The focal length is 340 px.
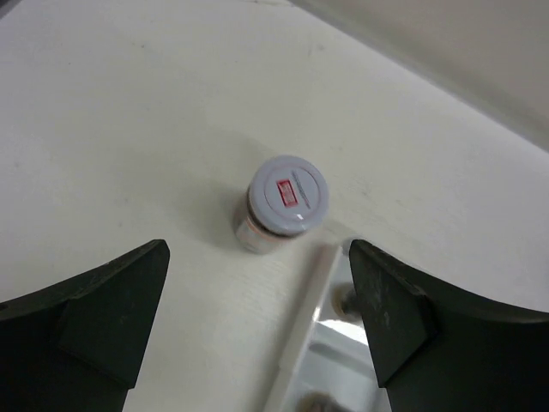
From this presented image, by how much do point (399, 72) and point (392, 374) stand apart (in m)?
0.451

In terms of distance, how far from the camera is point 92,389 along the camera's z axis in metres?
0.088

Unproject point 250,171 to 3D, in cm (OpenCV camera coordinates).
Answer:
(-1.8, -4.2, 35.2)

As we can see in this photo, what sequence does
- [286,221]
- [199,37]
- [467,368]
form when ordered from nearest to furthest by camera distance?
[467,368] < [286,221] < [199,37]

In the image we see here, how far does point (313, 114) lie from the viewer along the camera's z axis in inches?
15.58

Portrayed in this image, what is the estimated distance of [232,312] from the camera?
30.6 centimetres

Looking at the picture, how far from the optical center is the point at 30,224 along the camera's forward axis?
0.284 meters

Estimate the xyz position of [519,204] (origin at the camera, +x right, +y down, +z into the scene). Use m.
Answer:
(0.337, -0.008, 0.444)

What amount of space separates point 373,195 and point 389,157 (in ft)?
0.191

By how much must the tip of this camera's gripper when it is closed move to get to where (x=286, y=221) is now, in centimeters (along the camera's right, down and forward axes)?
(1.8, -0.9, 9.4)

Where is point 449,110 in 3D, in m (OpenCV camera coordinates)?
(0.251, -0.140, 0.460)

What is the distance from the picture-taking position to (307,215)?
24.9 cm

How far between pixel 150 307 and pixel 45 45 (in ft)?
1.118

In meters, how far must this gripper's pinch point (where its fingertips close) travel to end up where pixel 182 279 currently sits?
0.176

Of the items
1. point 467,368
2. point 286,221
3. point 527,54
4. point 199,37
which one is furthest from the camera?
point 527,54

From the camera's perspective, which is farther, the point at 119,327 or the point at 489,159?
the point at 489,159

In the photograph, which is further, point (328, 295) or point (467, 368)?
point (328, 295)

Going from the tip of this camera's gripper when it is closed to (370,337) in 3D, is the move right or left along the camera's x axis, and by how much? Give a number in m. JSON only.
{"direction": "right", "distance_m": 0.042}

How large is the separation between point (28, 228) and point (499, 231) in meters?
0.518

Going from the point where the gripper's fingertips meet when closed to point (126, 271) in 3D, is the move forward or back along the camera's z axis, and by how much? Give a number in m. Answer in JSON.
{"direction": "back", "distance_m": 0.041}

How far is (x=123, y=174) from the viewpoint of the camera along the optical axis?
31.6 cm

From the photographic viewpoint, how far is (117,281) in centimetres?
10.2

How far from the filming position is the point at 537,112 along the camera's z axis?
0.472 m

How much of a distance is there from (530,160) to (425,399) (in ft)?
1.747

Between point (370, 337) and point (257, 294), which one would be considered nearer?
point (370, 337)

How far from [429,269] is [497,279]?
9.8 centimetres

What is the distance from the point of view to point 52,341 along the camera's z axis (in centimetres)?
7.2
